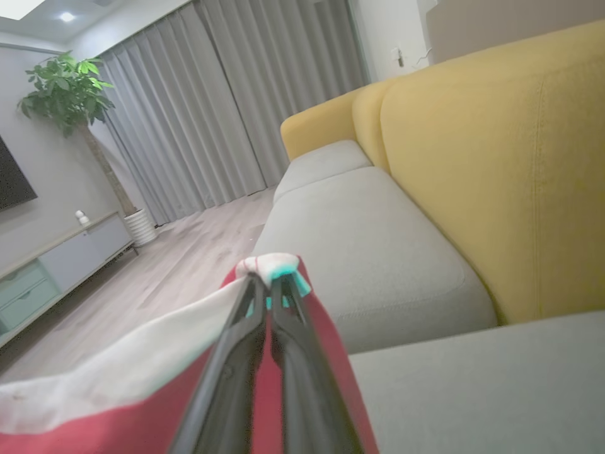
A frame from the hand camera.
1. the floor seen at (177, 265) further than 1 m from cam
Return JSON.
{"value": true}
2. Distance of the spot at (395, 34) from the lens (meters)? Return JSON.
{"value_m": 2.05}
3. Do you think the spot at (540, 434) or the spot at (438, 279) is closer to the camera? Return JSON.
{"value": "spot at (540, 434)"}
4. The spot at (300, 104) is how far from the camera (meters)? Return JSON.
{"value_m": 3.58}
5. Depth estimate for the spot at (520, 52), please. I need it in meters. Return JSON.
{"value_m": 0.54}
6. What's the depth of the spot at (118, 173) in this frame (meters)? Return JSON.
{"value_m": 3.58}
7. What's the z-distance of the spot at (83, 219) from the camera (meters)? Return JSON.
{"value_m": 2.84}
